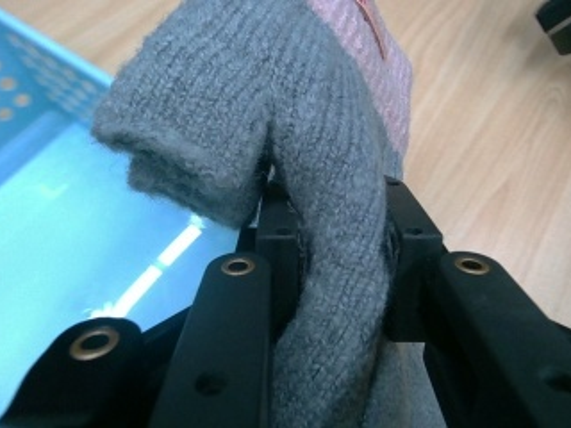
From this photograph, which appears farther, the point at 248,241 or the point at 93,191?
the point at 93,191

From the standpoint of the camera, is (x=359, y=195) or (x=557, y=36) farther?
(x=557, y=36)

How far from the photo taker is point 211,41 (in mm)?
88

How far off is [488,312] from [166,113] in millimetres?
74

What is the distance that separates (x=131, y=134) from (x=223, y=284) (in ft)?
0.129

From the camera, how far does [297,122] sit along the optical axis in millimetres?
89

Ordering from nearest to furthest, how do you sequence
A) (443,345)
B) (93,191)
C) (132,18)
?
1. (443,345)
2. (93,191)
3. (132,18)

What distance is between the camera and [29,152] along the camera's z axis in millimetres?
289

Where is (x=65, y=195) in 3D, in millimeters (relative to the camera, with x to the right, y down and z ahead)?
(-153, -13, 276)

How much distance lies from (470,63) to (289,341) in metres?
0.348

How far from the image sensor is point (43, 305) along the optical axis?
0.244 meters

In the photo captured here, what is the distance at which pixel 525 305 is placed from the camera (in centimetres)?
6.3

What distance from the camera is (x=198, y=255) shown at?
10.20 inches

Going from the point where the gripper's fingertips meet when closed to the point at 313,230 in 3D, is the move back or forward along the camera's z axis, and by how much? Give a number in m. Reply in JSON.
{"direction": "back", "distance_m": 0.020}

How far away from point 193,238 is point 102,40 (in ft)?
0.682

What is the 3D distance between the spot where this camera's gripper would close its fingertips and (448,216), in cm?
20.0

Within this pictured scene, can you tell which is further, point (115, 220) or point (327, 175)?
point (115, 220)

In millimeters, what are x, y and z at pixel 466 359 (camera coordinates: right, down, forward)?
(30, 24, 62)

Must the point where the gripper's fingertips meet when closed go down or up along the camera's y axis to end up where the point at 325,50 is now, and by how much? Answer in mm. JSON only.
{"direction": "up", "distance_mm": 36}

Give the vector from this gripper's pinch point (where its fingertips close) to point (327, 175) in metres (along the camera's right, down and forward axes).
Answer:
(-0.001, -0.004, -0.020)

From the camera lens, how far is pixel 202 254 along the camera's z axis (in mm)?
259

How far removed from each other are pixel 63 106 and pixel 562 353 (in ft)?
1.045

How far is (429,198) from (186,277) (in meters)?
0.179

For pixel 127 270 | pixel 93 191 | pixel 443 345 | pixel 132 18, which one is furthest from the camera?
pixel 132 18

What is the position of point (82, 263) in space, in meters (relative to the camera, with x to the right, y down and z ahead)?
(-0.130, 0.032, 0.256)

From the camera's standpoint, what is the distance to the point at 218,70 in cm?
8.7

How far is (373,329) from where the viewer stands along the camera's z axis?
8.1 centimetres
